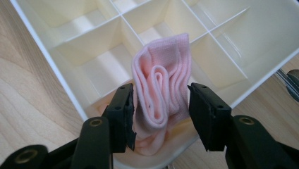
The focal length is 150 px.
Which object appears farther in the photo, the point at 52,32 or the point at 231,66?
the point at 52,32

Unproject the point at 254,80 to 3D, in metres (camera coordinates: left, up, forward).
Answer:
(-0.081, 0.003, 0.117)

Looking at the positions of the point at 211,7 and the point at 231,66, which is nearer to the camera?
the point at 231,66

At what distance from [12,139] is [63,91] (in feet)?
0.204

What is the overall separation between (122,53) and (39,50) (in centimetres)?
9.4

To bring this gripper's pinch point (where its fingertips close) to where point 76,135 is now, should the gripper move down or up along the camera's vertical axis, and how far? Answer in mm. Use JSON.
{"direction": "down", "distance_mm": 45}

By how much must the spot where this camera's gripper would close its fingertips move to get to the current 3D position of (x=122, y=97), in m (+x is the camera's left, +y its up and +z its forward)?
(0.023, 0.000, -0.033)

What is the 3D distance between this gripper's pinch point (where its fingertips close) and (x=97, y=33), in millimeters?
84

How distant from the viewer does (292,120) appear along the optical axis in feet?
0.617

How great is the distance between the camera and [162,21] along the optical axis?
195 mm

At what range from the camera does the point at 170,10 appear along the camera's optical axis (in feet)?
0.572

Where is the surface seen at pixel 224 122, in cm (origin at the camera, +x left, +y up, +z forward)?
(-3.3, -1.7, 6.7)

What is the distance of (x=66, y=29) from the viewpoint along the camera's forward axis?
0.587ft

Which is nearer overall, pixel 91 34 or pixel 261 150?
pixel 261 150

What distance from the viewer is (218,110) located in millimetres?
66

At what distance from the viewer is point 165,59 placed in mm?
100

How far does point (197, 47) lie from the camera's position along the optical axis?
0.555 feet

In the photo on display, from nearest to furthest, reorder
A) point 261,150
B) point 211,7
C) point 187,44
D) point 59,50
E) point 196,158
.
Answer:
point 261,150 → point 187,44 → point 59,50 → point 196,158 → point 211,7

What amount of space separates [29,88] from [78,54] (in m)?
0.066

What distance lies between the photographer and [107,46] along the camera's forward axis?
16.9 centimetres

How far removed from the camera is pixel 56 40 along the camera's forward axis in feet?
0.562

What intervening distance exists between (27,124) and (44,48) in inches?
4.03

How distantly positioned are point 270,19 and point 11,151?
0.280m

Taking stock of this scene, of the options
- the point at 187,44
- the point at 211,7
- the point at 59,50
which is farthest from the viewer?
the point at 211,7

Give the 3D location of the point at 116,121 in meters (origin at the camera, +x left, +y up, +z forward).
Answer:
(0.014, -0.016, 0.068)

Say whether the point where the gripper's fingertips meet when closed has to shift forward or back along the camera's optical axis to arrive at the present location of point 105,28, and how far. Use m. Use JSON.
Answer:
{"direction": "forward", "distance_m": 0.030}

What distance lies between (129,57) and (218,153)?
0.146m
